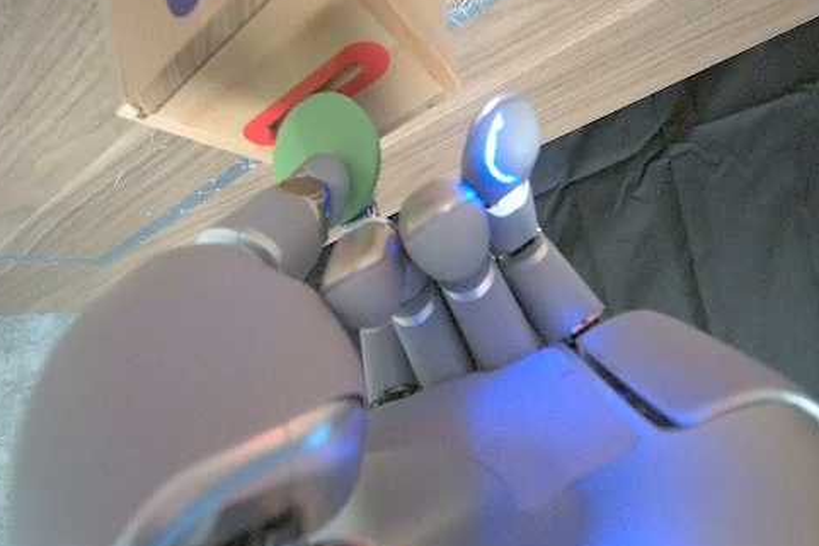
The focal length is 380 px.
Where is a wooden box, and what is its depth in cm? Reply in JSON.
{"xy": [237, 41], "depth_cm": 10.8}
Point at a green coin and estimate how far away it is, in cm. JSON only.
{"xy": [327, 126], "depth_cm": 11.6}
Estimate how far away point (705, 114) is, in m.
0.446
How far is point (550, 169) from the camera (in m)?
0.516
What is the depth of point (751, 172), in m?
0.432
